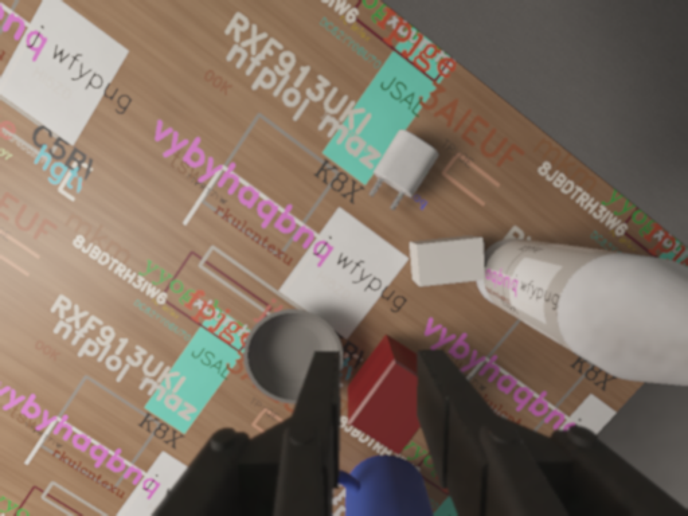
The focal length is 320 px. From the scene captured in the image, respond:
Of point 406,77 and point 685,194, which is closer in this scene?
point 406,77

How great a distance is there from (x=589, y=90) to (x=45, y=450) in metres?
1.46

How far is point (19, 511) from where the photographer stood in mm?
293

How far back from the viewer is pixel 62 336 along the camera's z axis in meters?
0.27

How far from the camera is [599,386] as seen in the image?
27.1cm

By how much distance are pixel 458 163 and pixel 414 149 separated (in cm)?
4.3

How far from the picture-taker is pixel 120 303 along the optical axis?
266 millimetres

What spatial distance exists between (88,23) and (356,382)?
33.9cm

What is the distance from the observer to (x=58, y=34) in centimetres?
23.9

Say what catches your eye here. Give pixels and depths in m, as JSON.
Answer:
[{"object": "bottle", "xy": [597, 304], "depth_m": 0.137}, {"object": "bowl", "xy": [286, 351], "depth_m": 0.266}, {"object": "block", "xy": [386, 395], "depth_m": 0.220}, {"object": "charger", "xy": [405, 165], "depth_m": 0.231}]

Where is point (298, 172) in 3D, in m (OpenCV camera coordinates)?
(-0.035, -0.067, 0.250)

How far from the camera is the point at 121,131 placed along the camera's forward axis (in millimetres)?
248

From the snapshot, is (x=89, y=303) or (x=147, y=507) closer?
(x=89, y=303)

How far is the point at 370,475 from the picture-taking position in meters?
0.26

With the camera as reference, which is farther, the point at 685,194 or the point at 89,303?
the point at 685,194

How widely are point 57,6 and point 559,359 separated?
0.48 meters

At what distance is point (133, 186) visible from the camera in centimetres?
25.3

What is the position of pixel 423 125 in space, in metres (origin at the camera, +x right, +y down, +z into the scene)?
(0.061, -0.101, 0.245)
